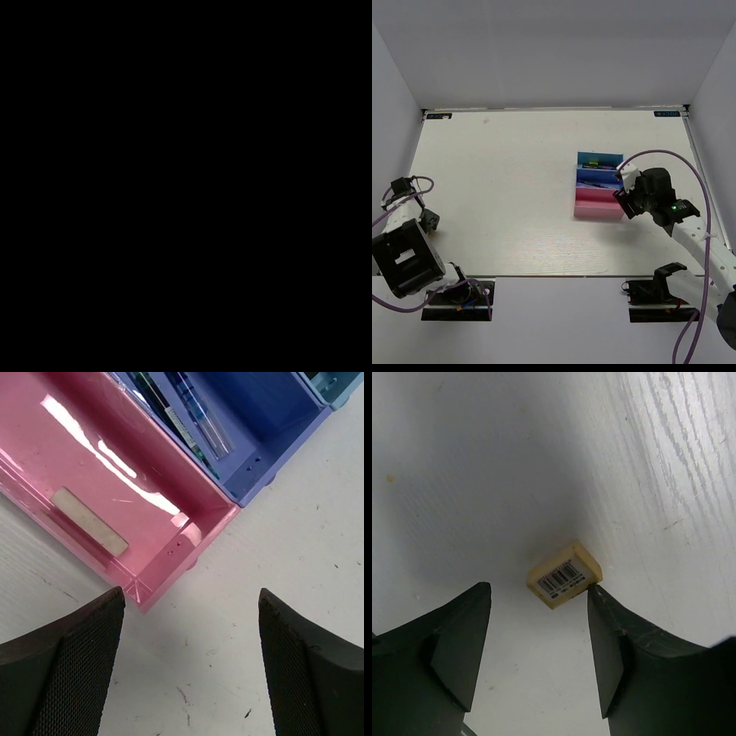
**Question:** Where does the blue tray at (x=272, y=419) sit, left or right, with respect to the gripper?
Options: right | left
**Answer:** right

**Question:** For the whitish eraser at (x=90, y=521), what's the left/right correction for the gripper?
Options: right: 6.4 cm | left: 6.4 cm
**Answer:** left: 6.4 cm

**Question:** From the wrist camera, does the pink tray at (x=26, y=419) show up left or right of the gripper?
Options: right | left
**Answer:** left

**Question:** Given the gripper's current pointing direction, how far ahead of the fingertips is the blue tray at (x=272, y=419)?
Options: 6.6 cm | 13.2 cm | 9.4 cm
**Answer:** 13.2 cm

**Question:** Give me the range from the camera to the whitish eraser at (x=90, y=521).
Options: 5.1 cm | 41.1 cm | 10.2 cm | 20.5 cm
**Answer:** 20.5 cm

